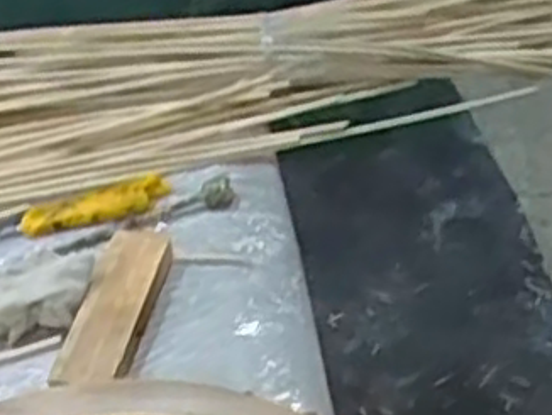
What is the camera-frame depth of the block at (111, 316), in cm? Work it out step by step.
Edges: (149, 229), (84, 385)
Actual size parallel to the image plane ≈ 14.0 cm
Apparent size = sqrt((149 - 84)^2 + (385 - 229)^2) = 169 px
Focal length ≈ 1020 px
Distance from the camera = focal length * actual size / apparent size = 1020 * 14.0 / 169 = 84.5 cm
